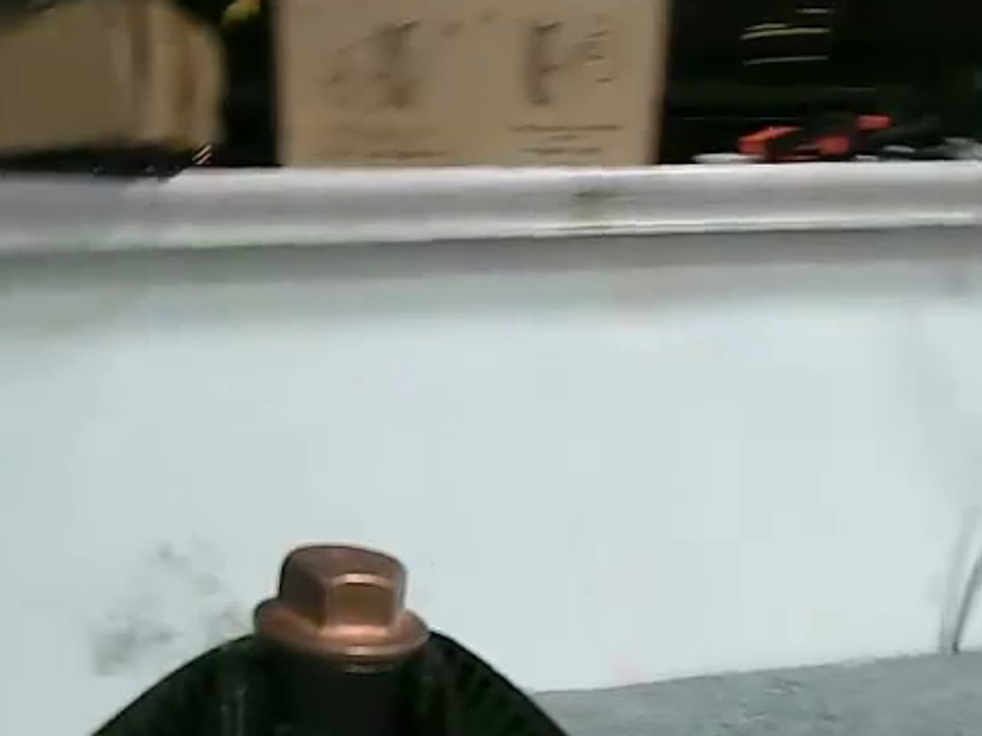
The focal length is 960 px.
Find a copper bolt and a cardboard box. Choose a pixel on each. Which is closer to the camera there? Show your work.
Copper bolt: pixel (336, 604), depth ≈ 11.2 cm
Cardboard box: pixel (417, 60), depth ≈ 45.3 cm
Comparison: 11.2 < 45.3
Closer to the camera: copper bolt
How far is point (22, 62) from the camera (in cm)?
35.0
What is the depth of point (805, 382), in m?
0.495
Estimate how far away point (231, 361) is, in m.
0.441
